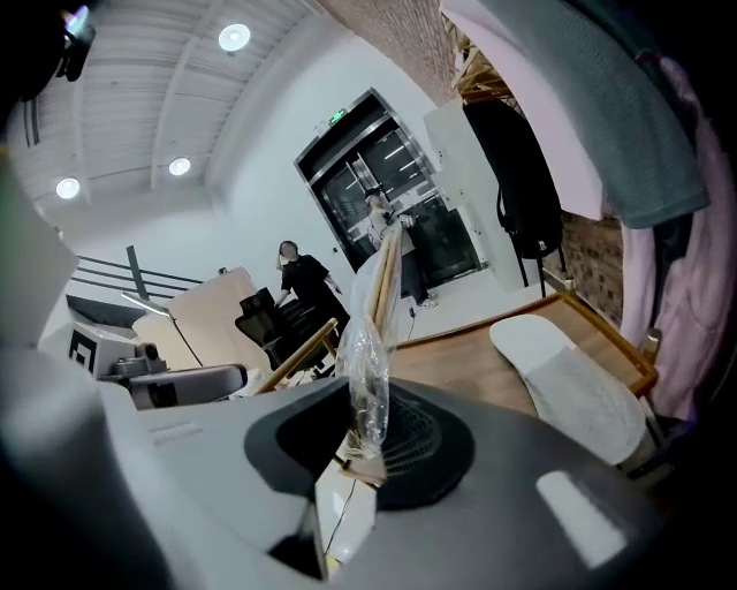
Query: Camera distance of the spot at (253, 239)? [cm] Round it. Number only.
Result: 390
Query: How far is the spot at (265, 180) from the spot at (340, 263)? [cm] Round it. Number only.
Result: 256
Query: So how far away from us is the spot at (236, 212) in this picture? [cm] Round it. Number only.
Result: 385
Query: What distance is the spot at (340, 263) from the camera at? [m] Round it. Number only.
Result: 3.27
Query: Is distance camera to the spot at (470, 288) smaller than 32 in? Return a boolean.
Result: false
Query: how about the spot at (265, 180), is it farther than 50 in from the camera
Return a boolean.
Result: true
